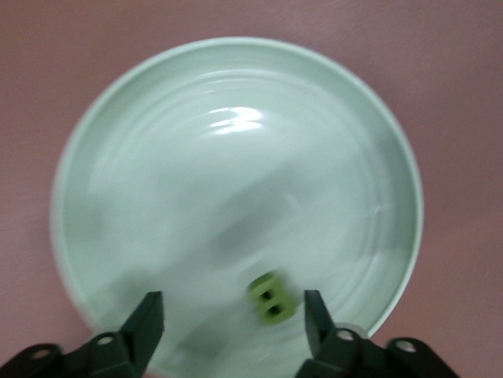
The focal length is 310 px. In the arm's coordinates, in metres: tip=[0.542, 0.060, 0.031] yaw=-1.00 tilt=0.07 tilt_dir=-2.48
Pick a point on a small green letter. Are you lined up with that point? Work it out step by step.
Small green letter: pixel (267, 297)
Going straight down, the gripper lands at: (235, 276)
Error right in the image ≈ 0.020 m
Error up in the image ≈ -0.013 m
Image right, in the arm's axes = (cos(yaw), sin(yaw)) = (cos(-1.00), sin(-1.00)) = (0.540, -0.841)
Image up, in the arm's axes = (-sin(yaw), cos(yaw)) = (0.841, 0.540)
Move = error right × image right + error up × image up = 0.020 × (0.540, -0.841) + (-0.013) × (0.841, 0.540) = (0.000, -0.024) m
Goal = tip + move = (0.542, 0.060) + (0.000, -0.024) = (0.542, 0.036) m
Length of the move = √(0.000² + (-0.024)²) = 0.024 m
Lined up (within 0.02 m)? 0.024 ≥ 0.02, so no
